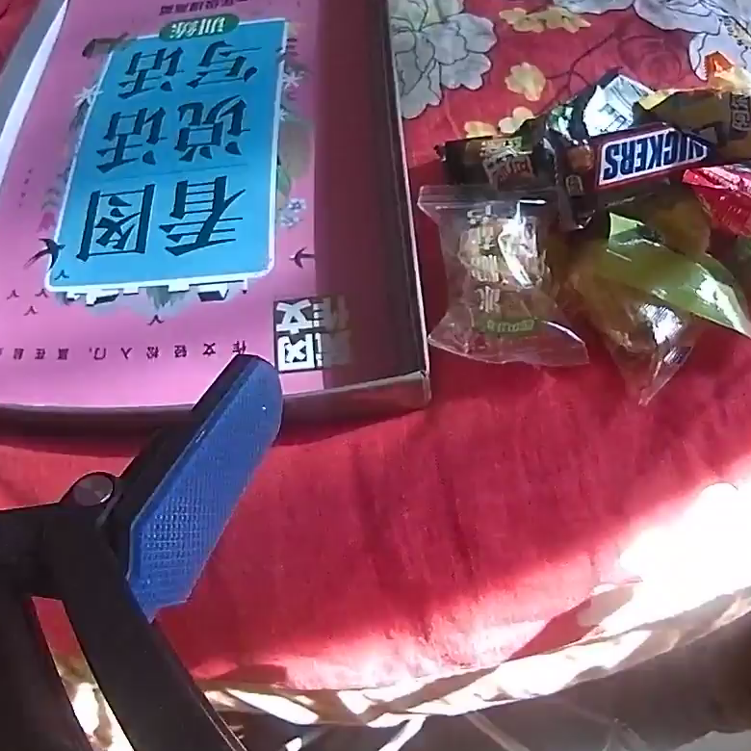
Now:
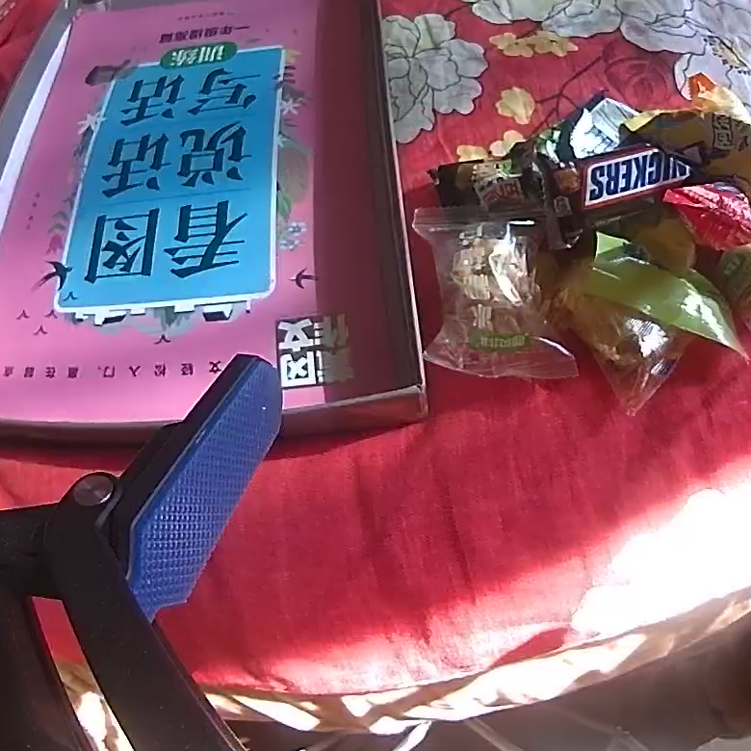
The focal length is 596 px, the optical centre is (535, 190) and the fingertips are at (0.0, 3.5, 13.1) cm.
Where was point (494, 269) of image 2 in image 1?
[503, 250]
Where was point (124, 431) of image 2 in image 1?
[115, 417]
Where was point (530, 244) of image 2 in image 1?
[541, 224]
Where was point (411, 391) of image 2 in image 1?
[414, 377]
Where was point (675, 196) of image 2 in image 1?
[694, 177]
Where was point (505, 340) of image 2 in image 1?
[514, 324]
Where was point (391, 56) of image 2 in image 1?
[397, 30]
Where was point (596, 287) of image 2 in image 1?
[609, 270]
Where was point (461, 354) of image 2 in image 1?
[467, 339]
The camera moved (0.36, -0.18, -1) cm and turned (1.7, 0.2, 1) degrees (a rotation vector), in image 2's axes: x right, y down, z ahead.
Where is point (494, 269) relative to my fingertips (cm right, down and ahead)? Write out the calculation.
Match in image 1: (503, 250)
Lens distortion: small
With the camera's turn undone = (503, 250) rotated by (-1.7, -0.2, -1) degrees = (502, 269)
Parallax in x = 502 - 494 = 8 px, too small to triangulate
Depth: about 22.0 cm
Right of the camera = (x - centre x) * depth / focal length = (494 - 535) * 22.0 / 596 = -1.5 cm
Down from the camera = (y - centre y) * depth / focal length = (269 - 190) * 22.0 / 596 = 2.9 cm
From the fingertips = (right, down, depth) - fingertips = (-1.5, 2.9, 22.0) - (0.0, 3.5, 13.1) = (-1.5, -0.6, 8.9) cm
Between the fingers? no
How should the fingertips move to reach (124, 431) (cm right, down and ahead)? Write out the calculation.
Match in image 1: (115, 417)
Lens distortion: too large to triangulate
Depth: about 16.6 cm
Right of the camera: about -15.0 cm
Down from the camera: about 8.8 cm
From the fingertips = (right, down, depth) - fingertips = (-15.0, 8.8, 16.6) - (0.0, 3.5, 13.1) = (-15.0, 5.3, 3.5) cm
Between the fingers? no
